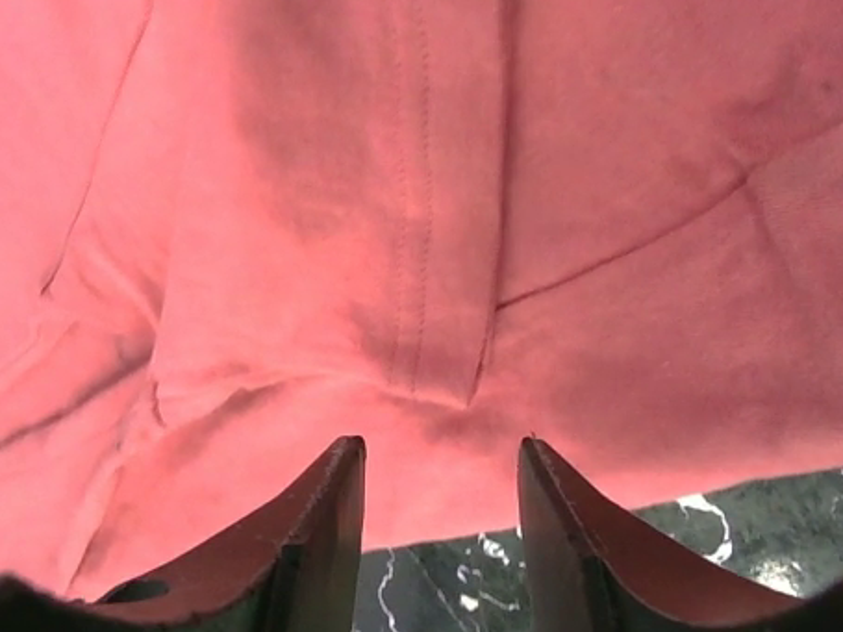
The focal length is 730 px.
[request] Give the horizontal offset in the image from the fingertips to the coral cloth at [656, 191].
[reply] Approximately 4.3 centimetres to the right.
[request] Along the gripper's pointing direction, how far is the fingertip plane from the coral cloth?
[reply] That'd be 3.5 centimetres.
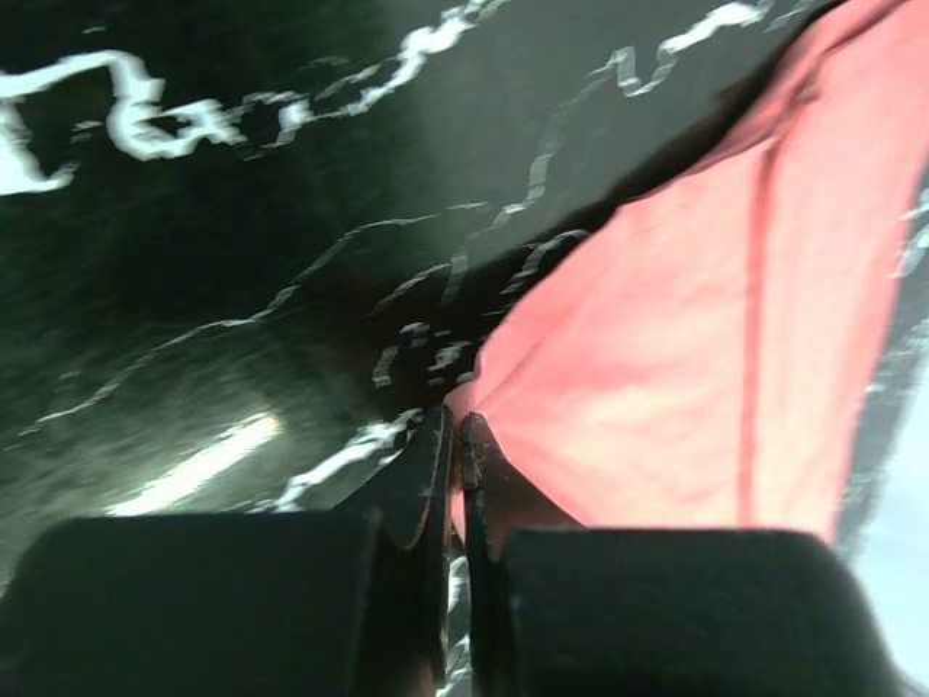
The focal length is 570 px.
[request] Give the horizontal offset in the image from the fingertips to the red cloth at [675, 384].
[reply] Approximately 10.4 centimetres to the right.
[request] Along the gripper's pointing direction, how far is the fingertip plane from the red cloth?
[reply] That'd be 8.7 centimetres.
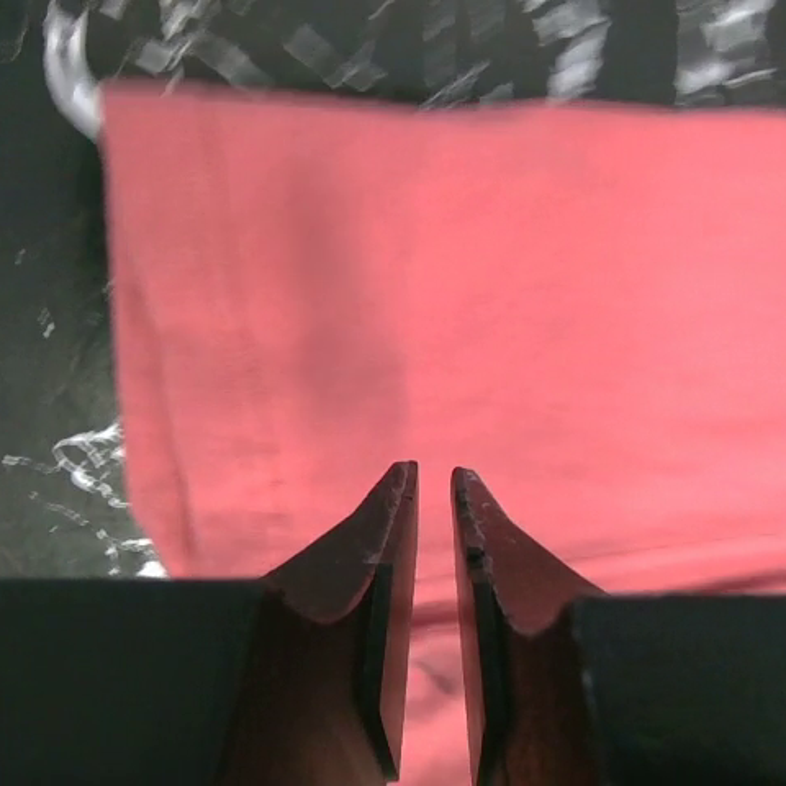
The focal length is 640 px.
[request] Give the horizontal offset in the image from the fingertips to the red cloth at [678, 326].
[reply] Approximately 7.6 centimetres to the right.
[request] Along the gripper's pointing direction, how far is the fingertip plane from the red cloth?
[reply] That'd be 6.6 centimetres.
